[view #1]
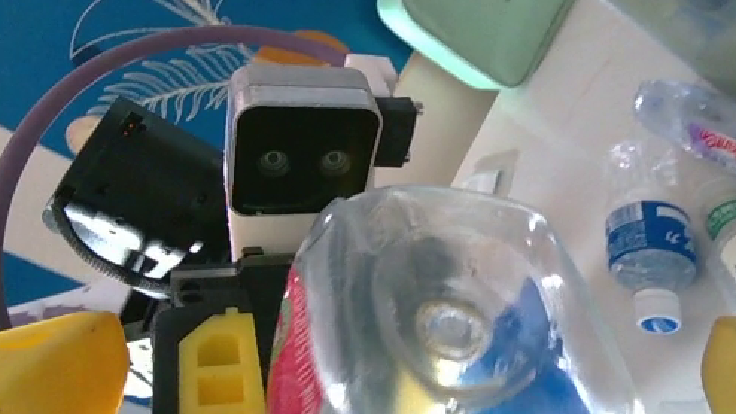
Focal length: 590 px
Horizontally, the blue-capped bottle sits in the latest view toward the right.
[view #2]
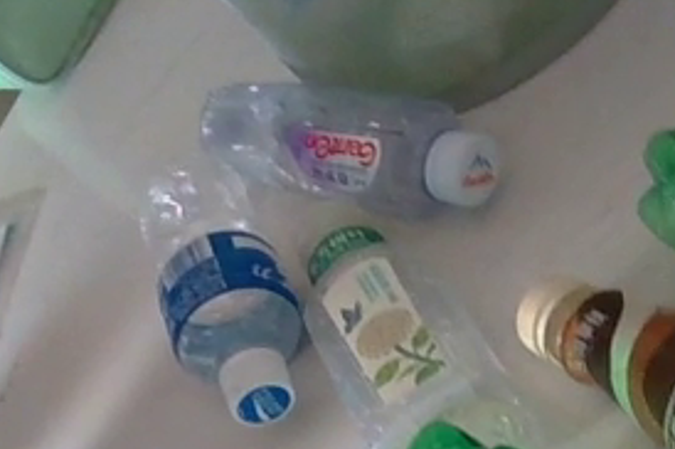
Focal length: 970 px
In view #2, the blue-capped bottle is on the left.
